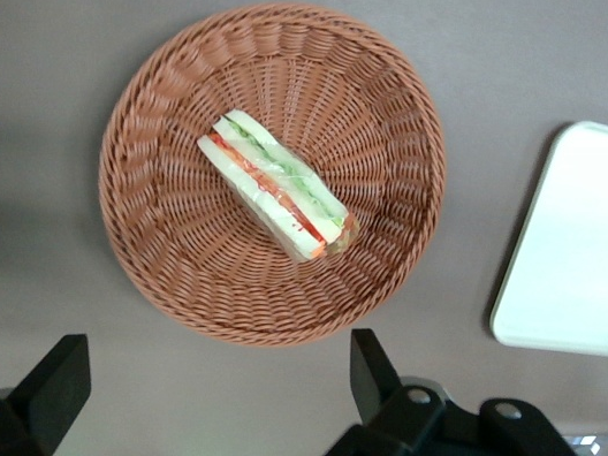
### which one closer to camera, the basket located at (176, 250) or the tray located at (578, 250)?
The basket.

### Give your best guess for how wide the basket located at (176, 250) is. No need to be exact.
29 cm.

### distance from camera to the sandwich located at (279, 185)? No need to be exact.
33 cm.

